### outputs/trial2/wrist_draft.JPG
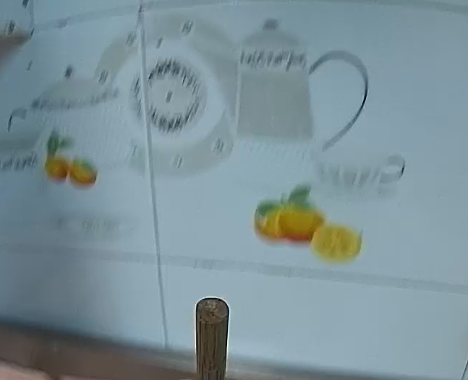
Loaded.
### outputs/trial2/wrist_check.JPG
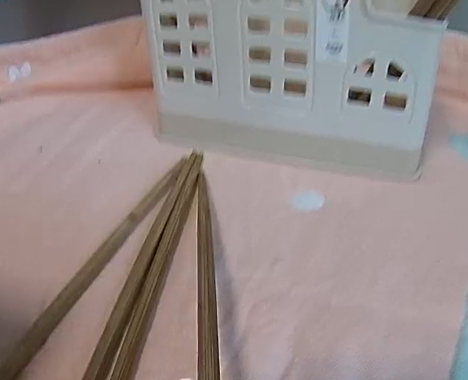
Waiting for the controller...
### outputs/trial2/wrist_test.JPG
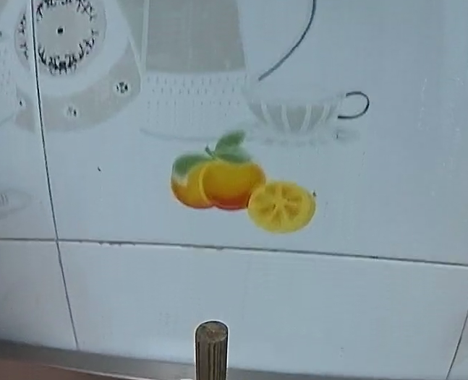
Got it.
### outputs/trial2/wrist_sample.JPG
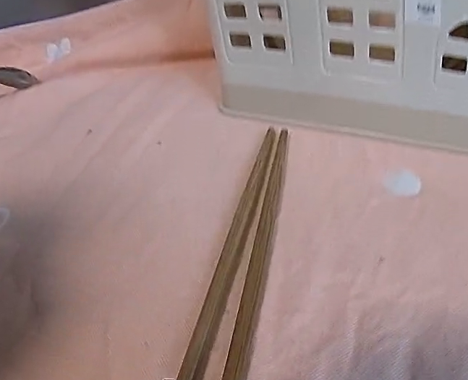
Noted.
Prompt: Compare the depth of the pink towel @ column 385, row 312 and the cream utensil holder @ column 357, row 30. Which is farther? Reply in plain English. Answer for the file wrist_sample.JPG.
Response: Ranking the pink towel @ column 385, row 312 and the cream utensil holder @ column 357, row 30 by depth, the farther comes out as the cream utensil holder.

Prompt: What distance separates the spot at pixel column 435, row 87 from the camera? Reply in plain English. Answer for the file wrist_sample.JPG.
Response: The distance between the lens and the spot at pixel column 435, row 87 is 22.1 cm.

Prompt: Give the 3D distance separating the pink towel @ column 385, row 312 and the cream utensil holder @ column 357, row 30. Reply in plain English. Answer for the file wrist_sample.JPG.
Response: The 3D distance between the pink towel @ column 385, row 312 and the cream utensil holder @ column 357, row 30 comes to 14.5 cm.

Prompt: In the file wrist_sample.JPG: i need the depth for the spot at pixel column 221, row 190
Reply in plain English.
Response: The spot at pixel column 221, row 190 appears at a camera distance of 22.8 cm.

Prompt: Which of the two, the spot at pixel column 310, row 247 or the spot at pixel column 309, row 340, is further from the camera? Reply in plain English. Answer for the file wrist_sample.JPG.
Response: Checking the spot at pixel column 310, row 247 against the spot at pixel column 309, row 340, the farther from the camera turns out to be the spot at pixel column 310, row 247.

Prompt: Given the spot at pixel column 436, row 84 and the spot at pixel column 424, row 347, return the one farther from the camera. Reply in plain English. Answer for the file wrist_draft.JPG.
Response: Of the two, the spot at pixel column 436, row 84 and the spot at pixel column 424, row 347, the farther is the spot at pixel column 424, row 347.

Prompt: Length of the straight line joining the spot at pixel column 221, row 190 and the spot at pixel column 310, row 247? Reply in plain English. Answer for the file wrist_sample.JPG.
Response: The 3D distance between the spot at pixel column 221, row 190 and the spot at pixel column 310, row 247 comes to 6.1 cm.

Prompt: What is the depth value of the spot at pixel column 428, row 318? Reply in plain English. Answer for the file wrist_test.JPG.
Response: The distance between the camera and the spot at pixel column 428, row 318 comes out to 31.0 cm.

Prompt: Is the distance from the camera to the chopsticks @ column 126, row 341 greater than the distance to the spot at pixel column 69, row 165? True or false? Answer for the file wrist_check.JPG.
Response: false

